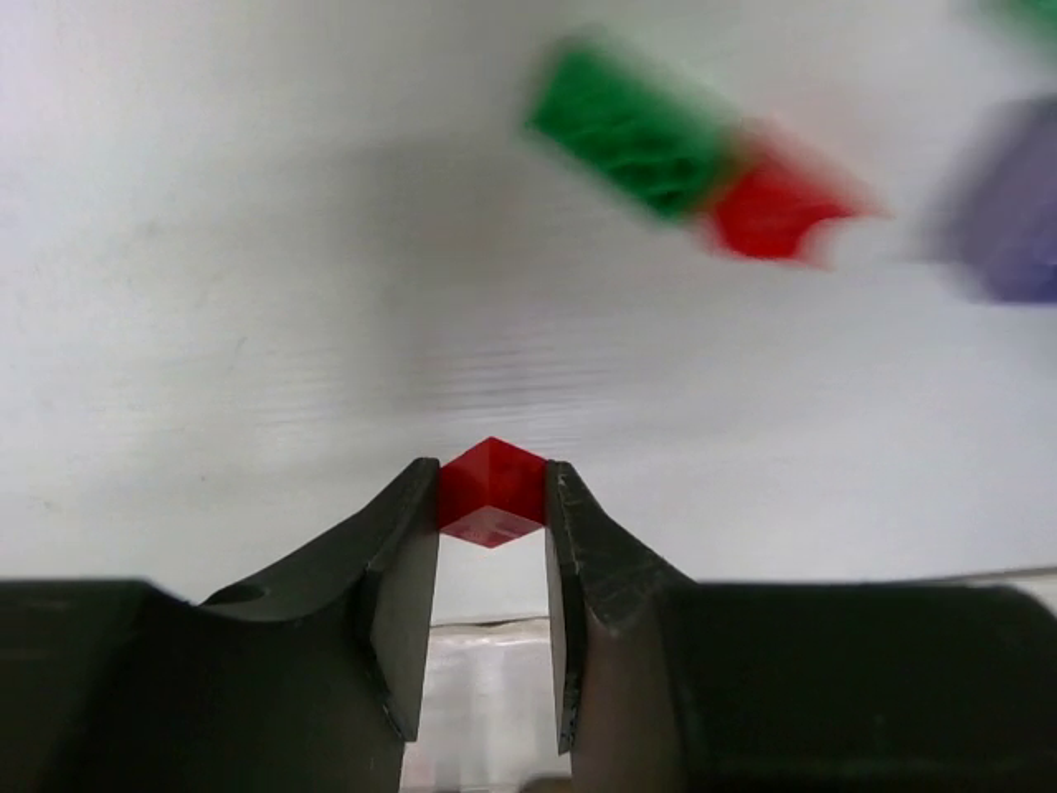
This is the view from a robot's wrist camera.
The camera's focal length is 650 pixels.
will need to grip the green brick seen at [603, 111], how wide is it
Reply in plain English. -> Side to side, the width of the green brick seen at [603, 111] is about 0.016 m.
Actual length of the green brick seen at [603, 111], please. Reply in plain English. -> Measured end to end, the green brick seen at [603, 111] is approximately 0.033 m.
